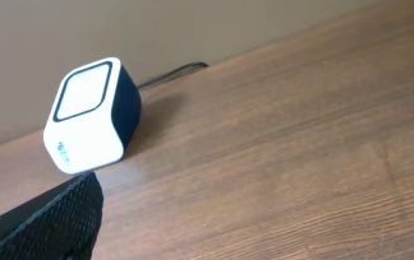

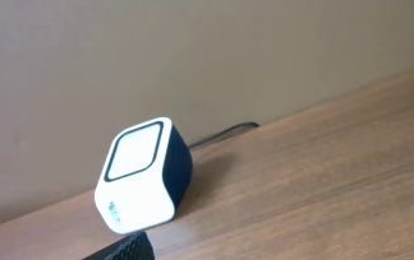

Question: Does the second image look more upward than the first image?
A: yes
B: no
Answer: A

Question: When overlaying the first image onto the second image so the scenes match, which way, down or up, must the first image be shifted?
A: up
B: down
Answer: B

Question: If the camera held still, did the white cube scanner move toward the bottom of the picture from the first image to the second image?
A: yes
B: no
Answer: A

